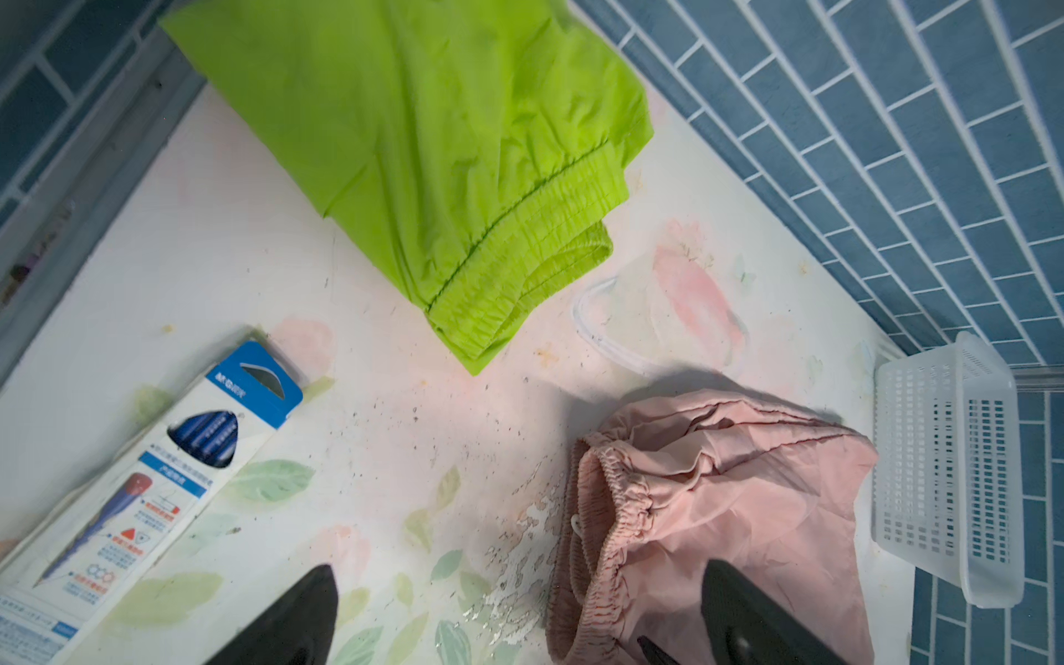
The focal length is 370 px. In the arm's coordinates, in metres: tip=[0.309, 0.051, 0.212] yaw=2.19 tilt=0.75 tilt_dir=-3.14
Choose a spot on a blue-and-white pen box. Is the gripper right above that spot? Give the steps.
Blue-and-white pen box: at (144, 489)
Where the gripper would land: (383, 470)
Error right in the image ≈ -0.124 m
Error up in the image ≈ 0.002 m
Image right, in the arm's axes = (cos(yaw), sin(yaw)) = (cos(2.19), sin(2.19)) = (-0.580, 0.814)
Image up, in the arm's axes = (-sin(yaw), cos(yaw)) = (-0.814, -0.580)
Move = error right × image right + error up × image up = -0.124 × (-0.580, 0.814) + 0.002 × (-0.814, -0.580) = (0.070, -0.102) m
New position = tip + move = (0.309, 0.051) + (0.070, -0.102) = (0.379, -0.051) m
Length of the move = √(0.070² + (-0.102)²) = 0.124 m
Lined up (within 0.02 m)? 0.124 ≥ 0.02, so no
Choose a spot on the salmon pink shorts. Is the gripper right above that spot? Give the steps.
Salmon pink shorts: at (719, 506)
Where the gripper would land: (383, 470)
Error right in the image ≈ 0.270 m
Error up in the image ≈ -0.039 m
Image right, in the arm's axes = (cos(yaw), sin(yaw)) = (cos(2.19), sin(2.19)) = (-0.580, 0.814)
Image up, in the arm's axes = (-sin(yaw), cos(yaw)) = (-0.814, -0.580)
Move = error right × image right + error up × image up = 0.270 × (-0.580, 0.814) + (-0.039) × (-0.814, -0.580) = (-0.125, 0.242) m
New position = tip + move = (0.309, 0.051) + (-0.125, 0.242) = (0.184, 0.293) m
Length of the move = √((-0.125)² + 0.242²) = 0.272 m
Lined up (within 0.02 m)? 0.272 ≥ 0.02, so no
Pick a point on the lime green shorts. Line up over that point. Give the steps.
Lime green shorts: at (438, 144)
Where the gripper would land: (383, 470)
Error right in the image ≈ 0.018 m
Error up in the image ≈ 0.206 m
Image right, in the arm's axes = (cos(yaw), sin(yaw)) = (cos(2.19), sin(2.19)) = (-0.580, 0.814)
Image up, in the arm's axes = (-sin(yaw), cos(yaw)) = (-0.814, -0.580)
Move = error right × image right + error up × image up = 0.018 × (-0.580, 0.814) + 0.206 × (-0.814, -0.580) = (-0.178, -0.105) m
New position = tip + move = (0.309, 0.051) + (-0.178, -0.105) = (0.131, -0.054) m
Length of the move = √((-0.178)² + (-0.105)²) = 0.207 m
Lined up before the move (within 0.02 m)? 0.207 ≥ 0.02, so no
